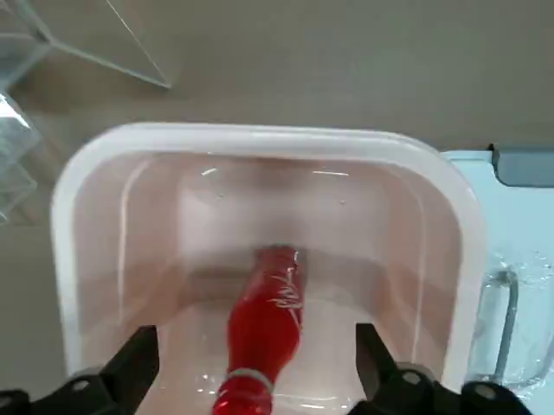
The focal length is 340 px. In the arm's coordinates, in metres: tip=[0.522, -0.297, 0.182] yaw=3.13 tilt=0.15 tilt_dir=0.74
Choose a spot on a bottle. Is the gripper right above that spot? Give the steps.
Bottle: at (264, 328)
Going straight down, the gripper lands at: (289, 227)
Offset right in the picture ≈ -0.005 m
Offset up in the picture ≈ -0.028 m
Picture right, in the arm's axes = (cos(yaw), sin(yaw)) = (cos(3.13), sin(3.13)) = (-1.000, 0.012)
Picture up, in the arm's axes = (-sin(yaw), cos(yaw)) = (-0.012, -1.000)
Move = offset right × picture right + offset up × picture up = -0.005 × (-1.000, 0.012) + (-0.028) × (-0.012, -1.000) = (0.005, 0.028) m
Goal = tip + move = (0.522, -0.297) + (0.005, 0.028) = (0.527, -0.269) m
Length of the move = √(0.005² + 0.028²) = 0.028 m
Lined up (within 0.02 m)? 0.028 ≥ 0.02, so no
